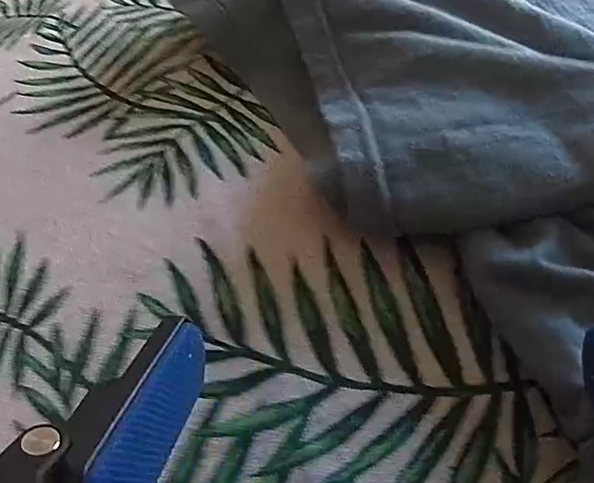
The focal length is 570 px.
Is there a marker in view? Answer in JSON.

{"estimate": false}

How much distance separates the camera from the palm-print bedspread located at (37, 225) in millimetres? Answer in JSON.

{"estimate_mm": 185}

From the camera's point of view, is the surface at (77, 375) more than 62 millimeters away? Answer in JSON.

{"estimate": true}

